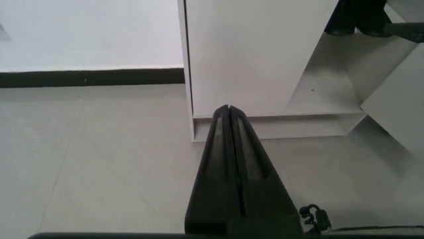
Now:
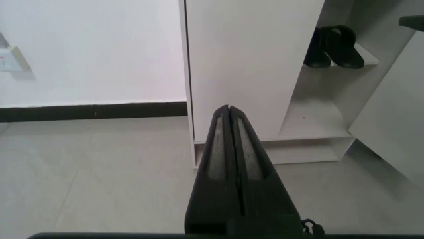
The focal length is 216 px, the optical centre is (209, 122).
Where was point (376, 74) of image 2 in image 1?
[404, 45]
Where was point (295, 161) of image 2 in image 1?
[298, 136]
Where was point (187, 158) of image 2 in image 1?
[185, 130]
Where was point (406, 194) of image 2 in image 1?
[409, 172]
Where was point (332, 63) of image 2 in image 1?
[355, 30]
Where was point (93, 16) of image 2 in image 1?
out of view
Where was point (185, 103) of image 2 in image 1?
[184, 70]
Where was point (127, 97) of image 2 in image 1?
[119, 63]
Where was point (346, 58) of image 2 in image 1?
[373, 26]
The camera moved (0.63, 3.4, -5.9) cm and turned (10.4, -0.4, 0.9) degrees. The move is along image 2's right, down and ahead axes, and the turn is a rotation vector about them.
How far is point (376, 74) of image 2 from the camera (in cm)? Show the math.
Match in image 1: (404, 45)
Lens distortion: too large to triangulate
Depth by eye: about 59.3 cm
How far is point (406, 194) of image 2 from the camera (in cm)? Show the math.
Match in image 1: (409, 172)
Lens distortion: too large to triangulate
Depth by eye: about 73.1 cm
